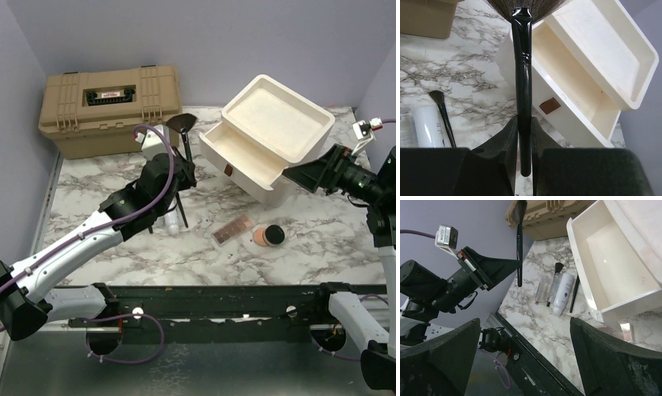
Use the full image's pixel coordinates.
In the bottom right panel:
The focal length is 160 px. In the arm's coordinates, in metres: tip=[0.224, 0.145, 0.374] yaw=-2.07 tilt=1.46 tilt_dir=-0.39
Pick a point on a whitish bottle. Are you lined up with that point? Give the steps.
Whitish bottle: pixel (563, 294)
Going straight down, the gripper lands at: (637, 364)
Error right in the picture ≈ -0.149 m
Error up in the picture ≈ 0.248 m
Picture right, in the arm's axes = (cos(yaw), sin(yaw)) = (cos(-2.07), sin(-2.07)) = (-0.479, -0.878)
Picture up, in the arm's axes = (-sin(yaw), cos(yaw)) = (0.878, -0.479)
Move = error right · picture right + error up · picture up = -0.149 · (-0.479, -0.878) + 0.248 · (0.878, -0.479) = (0.289, 0.012) m
Target = tip + move = (0.224, 0.145) + (0.289, 0.012) = (0.513, 0.157) m
Length of the move = √(0.289² + 0.012²) = 0.289 m
Lined up (within 0.02 m)? 0.289 ≥ 0.02, so no
